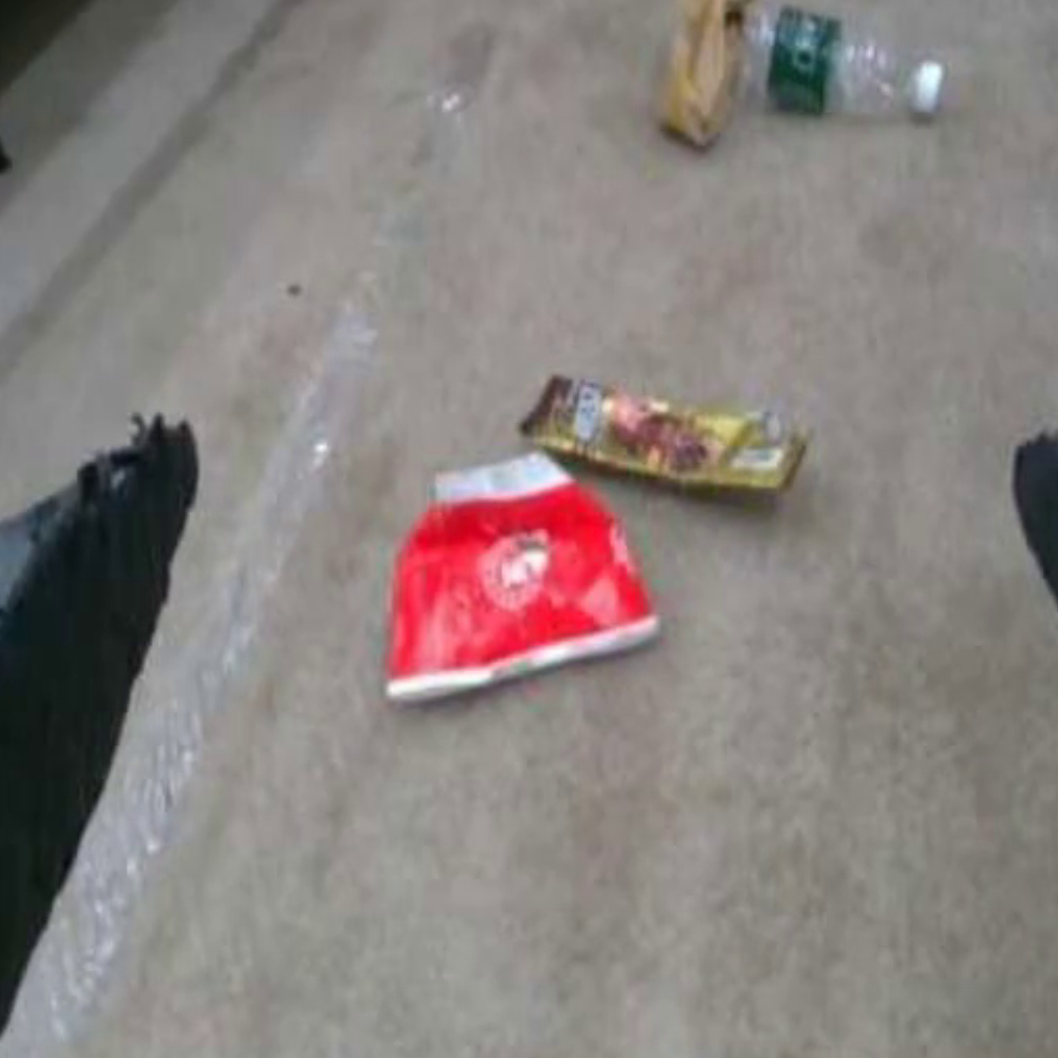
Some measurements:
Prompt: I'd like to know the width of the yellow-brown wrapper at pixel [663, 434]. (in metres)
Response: 0.058 metres

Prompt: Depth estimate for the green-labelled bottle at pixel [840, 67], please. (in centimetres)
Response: 90.3 centimetres

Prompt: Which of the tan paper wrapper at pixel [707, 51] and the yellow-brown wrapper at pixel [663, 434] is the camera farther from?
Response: the tan paper wrapper

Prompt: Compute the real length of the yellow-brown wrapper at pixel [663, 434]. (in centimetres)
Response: 19.8 centimetres

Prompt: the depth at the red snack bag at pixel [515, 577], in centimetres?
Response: 63.1 centimetres

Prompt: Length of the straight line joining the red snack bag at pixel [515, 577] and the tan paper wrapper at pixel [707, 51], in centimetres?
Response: 49.4 centimetres

